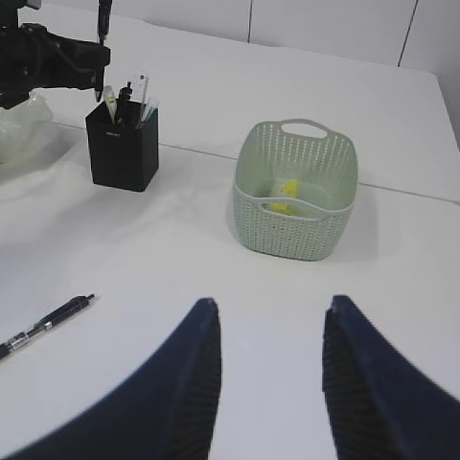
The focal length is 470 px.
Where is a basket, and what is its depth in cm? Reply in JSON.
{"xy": [276, 157], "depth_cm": 72.0}
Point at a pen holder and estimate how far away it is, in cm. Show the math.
Position in the image: (123, 150)
Opposite edges: (90, 147), (158, 146)
Size in pixels = √((158 − 90)² + (147 − 146)²) = 68 px
Actual size ≈ 9.2 cm
Distance = focal length × actual size / size in pixels = 470 × 9.2 / 68 = 63.6 cm
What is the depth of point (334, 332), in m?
0.10
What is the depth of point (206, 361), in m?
0.10
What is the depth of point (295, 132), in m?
0.86
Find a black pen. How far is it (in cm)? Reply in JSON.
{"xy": [80, 302], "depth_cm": 49.6}
